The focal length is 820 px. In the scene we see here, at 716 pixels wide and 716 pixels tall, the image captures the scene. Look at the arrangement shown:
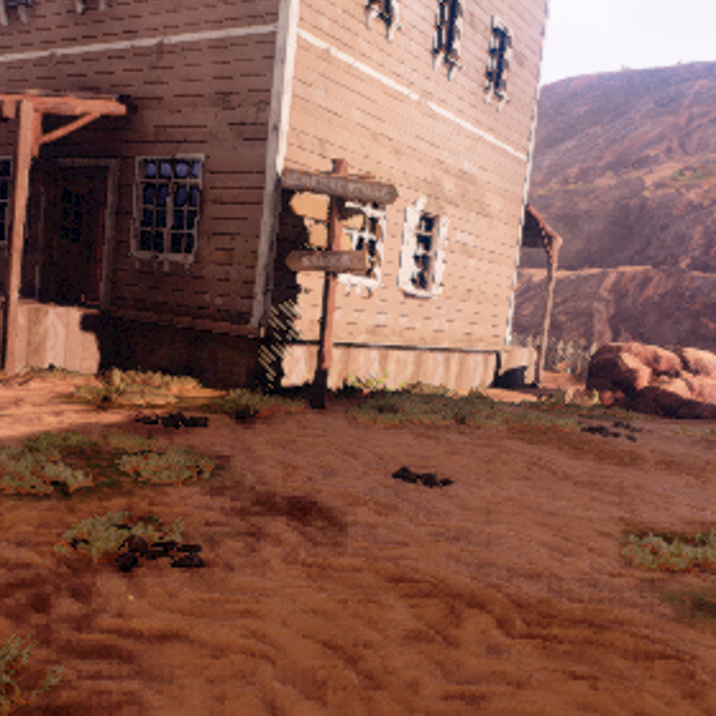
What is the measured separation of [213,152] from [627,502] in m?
7.68

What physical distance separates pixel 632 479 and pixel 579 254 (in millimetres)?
29088

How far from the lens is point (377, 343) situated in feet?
44.6

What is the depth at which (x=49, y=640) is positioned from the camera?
3.40m

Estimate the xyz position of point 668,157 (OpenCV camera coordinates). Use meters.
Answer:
(16.38, -10.37, 42.41)

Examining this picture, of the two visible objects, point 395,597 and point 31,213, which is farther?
point 31,213

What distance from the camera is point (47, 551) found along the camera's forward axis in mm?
4527

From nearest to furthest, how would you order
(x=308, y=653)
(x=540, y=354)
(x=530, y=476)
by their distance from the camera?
1. (x=308, y=653)
2. (x=530, y=476)
3. (x=540, y=354)

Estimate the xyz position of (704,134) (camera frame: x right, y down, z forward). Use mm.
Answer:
(19421, -12313, 45085)

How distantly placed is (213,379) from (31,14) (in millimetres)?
7248

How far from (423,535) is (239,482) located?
70.0 inches

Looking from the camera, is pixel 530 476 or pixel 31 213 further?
pixel 31 213

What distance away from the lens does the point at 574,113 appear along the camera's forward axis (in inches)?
2318

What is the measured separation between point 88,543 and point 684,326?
23.6m

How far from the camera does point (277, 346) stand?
11901 mm

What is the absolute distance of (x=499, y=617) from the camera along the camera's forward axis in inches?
162

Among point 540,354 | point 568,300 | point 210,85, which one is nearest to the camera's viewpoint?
point 210,85

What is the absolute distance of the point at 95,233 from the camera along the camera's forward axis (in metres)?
18.2

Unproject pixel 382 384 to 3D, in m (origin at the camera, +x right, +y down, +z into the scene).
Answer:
(0.48, 0.51, 14.26)

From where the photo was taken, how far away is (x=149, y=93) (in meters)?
12.7

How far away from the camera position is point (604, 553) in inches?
219

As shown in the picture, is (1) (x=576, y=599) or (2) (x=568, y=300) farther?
(2) (x=568, y=300)

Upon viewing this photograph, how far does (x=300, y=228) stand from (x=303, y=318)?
128 centimetres
